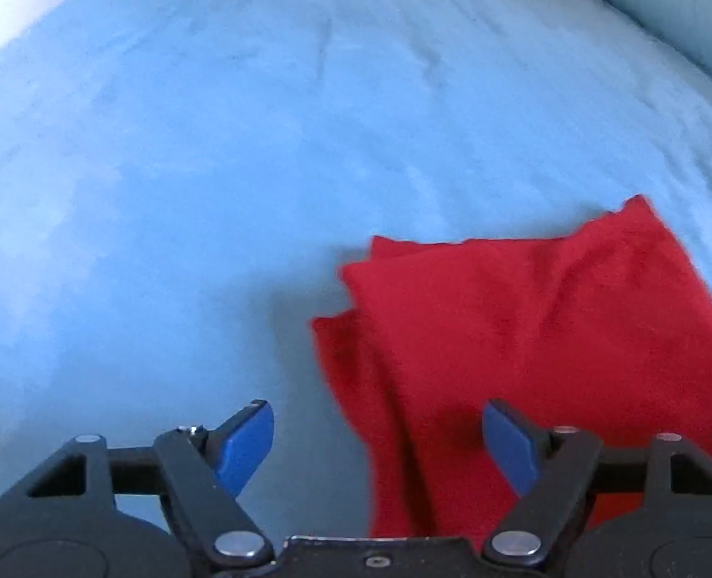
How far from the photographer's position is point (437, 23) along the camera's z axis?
526 millimetres

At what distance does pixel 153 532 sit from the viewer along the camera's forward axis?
5.9 cm

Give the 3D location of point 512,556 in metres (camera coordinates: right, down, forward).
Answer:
(0.022, 0.038, 0.055)

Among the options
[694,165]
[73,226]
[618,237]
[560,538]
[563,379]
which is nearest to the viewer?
[560,538]

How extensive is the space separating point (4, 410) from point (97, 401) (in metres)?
0.061

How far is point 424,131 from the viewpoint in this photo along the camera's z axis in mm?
345

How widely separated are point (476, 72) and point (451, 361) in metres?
0.363

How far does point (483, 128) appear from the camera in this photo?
354mm

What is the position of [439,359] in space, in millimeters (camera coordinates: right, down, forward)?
(34, 29, 184)

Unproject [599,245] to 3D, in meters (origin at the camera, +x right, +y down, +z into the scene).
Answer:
(0.135, -0.025, 0.230)

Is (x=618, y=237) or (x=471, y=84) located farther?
(x=471, y=84)

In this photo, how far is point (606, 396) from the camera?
170 millimetres

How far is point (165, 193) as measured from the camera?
0.952 ft

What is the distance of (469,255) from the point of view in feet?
0.720

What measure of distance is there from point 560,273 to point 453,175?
125 mm

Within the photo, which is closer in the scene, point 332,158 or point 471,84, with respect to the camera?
point 332,158

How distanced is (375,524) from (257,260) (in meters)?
0.155

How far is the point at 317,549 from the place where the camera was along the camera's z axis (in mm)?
60

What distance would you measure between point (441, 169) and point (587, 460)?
10.28 inches

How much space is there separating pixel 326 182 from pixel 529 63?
0.331 metres

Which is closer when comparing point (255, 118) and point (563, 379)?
point (563, 379)

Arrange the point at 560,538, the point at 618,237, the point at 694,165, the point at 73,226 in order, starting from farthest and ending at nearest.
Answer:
the point at 694,165
the point at 73,226
the point at 618,237
the point at 560,538

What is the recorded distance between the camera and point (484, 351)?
0.611 feet
